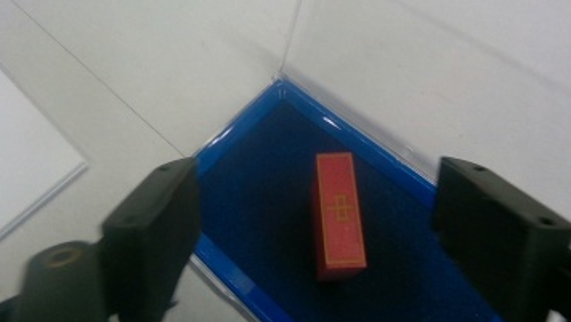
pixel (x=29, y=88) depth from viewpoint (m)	0.185
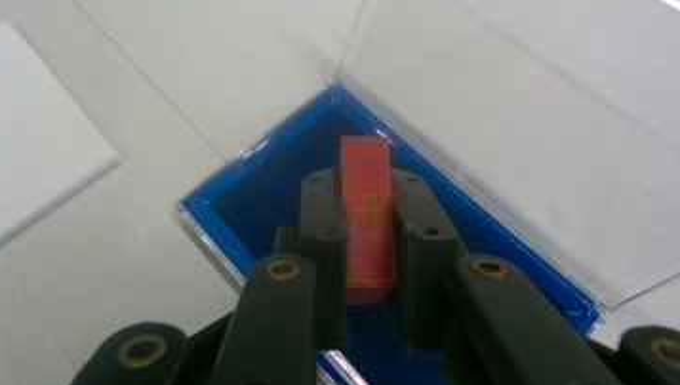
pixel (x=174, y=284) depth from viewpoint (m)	0.159
